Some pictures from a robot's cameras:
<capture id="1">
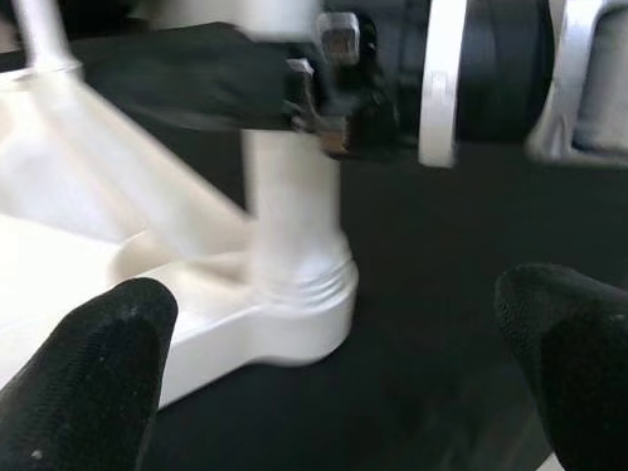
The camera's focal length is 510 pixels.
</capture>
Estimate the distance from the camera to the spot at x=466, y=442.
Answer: 26 cm
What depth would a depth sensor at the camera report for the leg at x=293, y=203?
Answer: 22 cm
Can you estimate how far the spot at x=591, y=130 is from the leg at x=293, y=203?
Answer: 11 cm
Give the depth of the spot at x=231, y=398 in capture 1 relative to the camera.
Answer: 23 cm
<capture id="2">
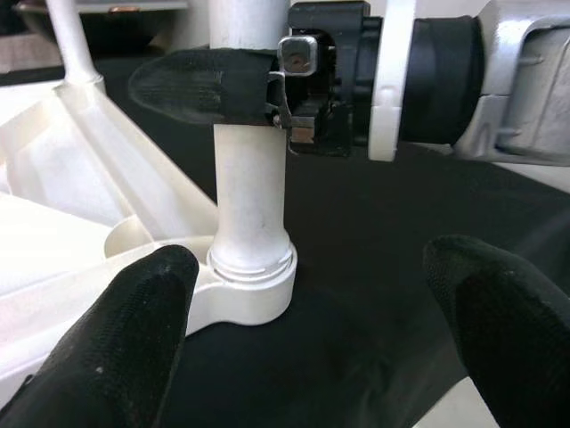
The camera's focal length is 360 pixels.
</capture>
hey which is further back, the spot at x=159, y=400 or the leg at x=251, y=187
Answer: the leg at x=251, y=187
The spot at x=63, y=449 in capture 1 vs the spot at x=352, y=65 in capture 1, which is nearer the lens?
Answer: the spot at x=63, y=449 in capture 1
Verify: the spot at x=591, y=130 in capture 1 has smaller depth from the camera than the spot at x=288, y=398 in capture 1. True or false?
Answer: true
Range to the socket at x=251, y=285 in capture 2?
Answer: 21 cm
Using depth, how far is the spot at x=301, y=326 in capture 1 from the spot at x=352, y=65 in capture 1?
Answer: 13 cm
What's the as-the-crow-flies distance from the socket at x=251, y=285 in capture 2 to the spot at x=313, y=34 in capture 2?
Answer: 13 cm
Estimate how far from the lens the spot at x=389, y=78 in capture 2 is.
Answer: 12 cm
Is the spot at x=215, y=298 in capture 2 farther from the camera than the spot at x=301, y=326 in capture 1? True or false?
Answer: false
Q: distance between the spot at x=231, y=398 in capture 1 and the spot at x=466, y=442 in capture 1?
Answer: 12 cm
